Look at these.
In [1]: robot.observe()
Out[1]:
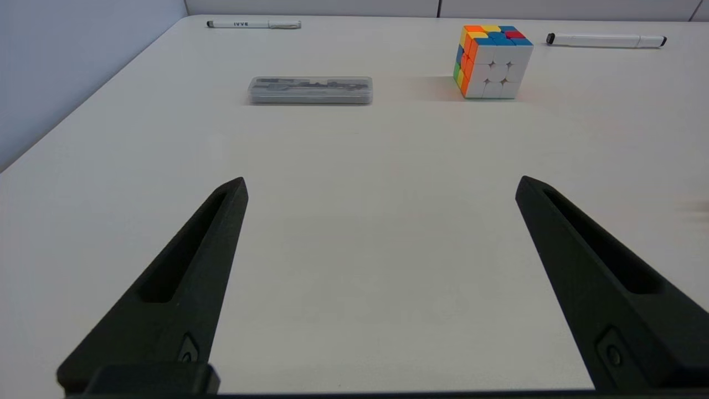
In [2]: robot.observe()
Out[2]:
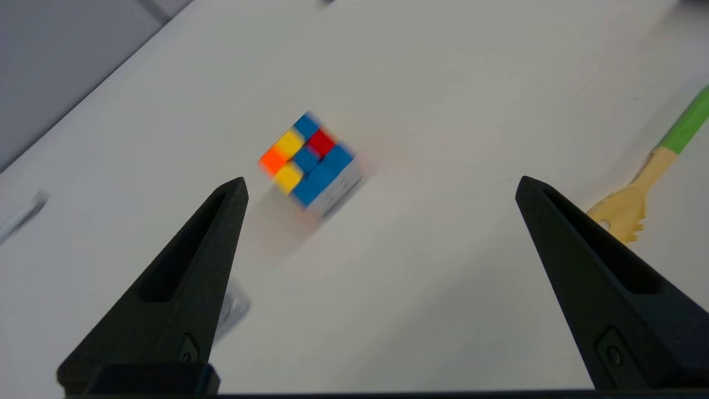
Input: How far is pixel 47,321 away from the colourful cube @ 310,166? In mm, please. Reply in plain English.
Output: The estimated distance from the colourful cube @ 310,166 to pixel 47,321 is 315 millimetres.
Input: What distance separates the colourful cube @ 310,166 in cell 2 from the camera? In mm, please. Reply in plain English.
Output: The depth of the colourful cube @ 310,166 in cell 2 is 274 millimetres.
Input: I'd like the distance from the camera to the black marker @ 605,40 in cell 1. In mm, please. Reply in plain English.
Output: The distance between the camera and the black marker @ 605,40 in cell 1 comes out to 486 millimetres.
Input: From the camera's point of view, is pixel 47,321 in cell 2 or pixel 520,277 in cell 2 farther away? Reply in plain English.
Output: Between pixel 520,277 in cell 2 and pixel 47,321 in cell 2, the one lying at greater depth is pixel 47,321 in cell 2.
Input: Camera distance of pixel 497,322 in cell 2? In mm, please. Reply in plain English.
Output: Pixel 497,322 in cell 2 sits 287 millimetres from the camera.
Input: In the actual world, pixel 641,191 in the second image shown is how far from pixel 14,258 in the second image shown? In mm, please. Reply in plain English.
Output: The vector from pixel 641,191 in the second image shown to pixel 14,258 in the second image shown has a length of 590 millimetres.
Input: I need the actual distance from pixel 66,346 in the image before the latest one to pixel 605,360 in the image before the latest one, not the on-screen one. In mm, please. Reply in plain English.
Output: The actual distance between pixel 66,346 in the image before the latest one and pixel 605,360 in the image before the latest one is close to 226 millimetres.
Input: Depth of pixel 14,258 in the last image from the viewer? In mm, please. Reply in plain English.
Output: Pixel 14,258 in the last image has a depth from the camera of 367 millimetres.
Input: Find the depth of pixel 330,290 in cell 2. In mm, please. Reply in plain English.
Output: The camera is separated from pixel 330,290 in cell 2 by 312 millimetres.
